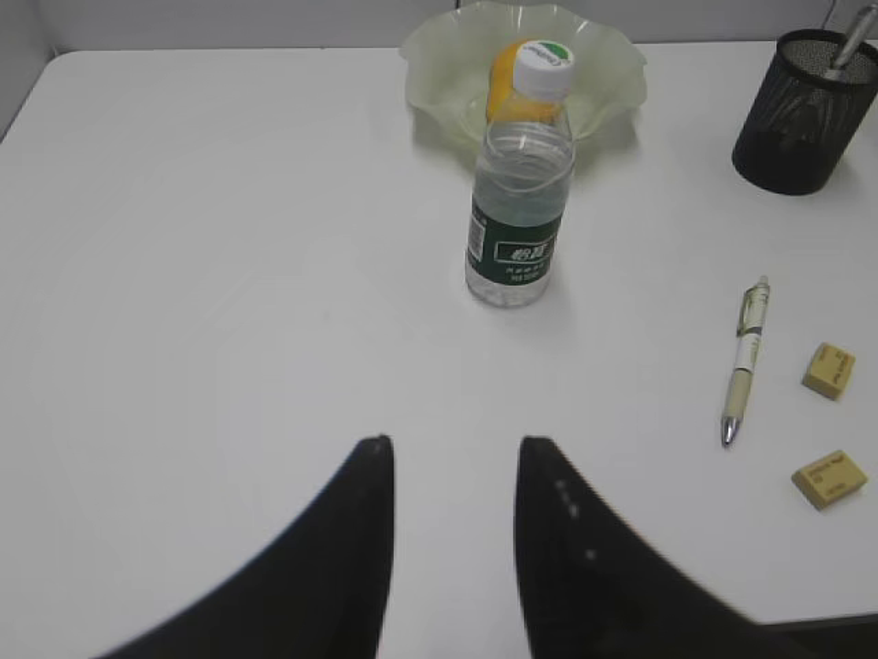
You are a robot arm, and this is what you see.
If the photo is rotated 180 degrees, on which side of the bottle at (528, 150) does the yellow eraser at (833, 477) appear, left or right?
Answer: Left.
Suppose a toss meant for the yellow eraser hit the bottle at (528, 150) instead. Did it go wide to the left or right of the target, as seen by the camera?
Answer: Left.
Is it a mistake to try to cover the bottle at (528, 150) with a cloth cut exactly to the outline of the yellow eraser?
Answer: Yes.
Trimming the image upward from its lower edge, which of the bottle at (528, 150) or the yellow eraser is the last to be trimmed off?
Answer: The bottle.
